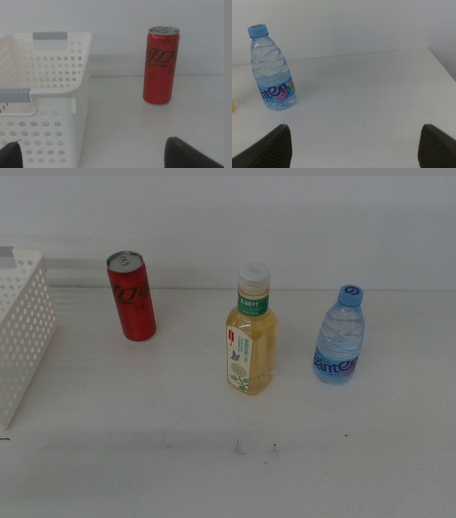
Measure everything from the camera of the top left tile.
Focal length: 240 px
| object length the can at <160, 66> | 15 cm. |
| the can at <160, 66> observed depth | 44 cm. |
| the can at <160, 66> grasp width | 5 cm. |
